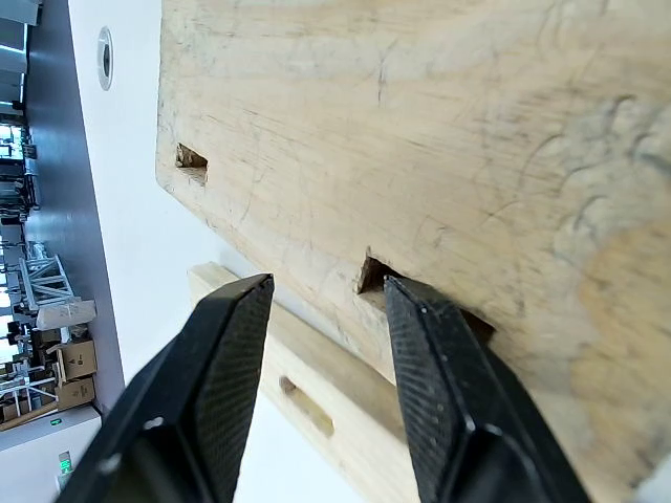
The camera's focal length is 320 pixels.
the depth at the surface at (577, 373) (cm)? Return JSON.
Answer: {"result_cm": 6.8}
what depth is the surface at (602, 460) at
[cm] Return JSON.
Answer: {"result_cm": 6.7}
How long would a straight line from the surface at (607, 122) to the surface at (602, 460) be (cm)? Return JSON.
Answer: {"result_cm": 7.0}
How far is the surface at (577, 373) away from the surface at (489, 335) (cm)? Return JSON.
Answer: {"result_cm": 1.8}
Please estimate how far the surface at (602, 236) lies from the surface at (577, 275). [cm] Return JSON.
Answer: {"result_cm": 0.9}
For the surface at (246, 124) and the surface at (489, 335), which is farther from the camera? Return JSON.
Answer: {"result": "surface at (246, 124)"}
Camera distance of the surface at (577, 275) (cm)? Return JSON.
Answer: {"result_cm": 6.7}
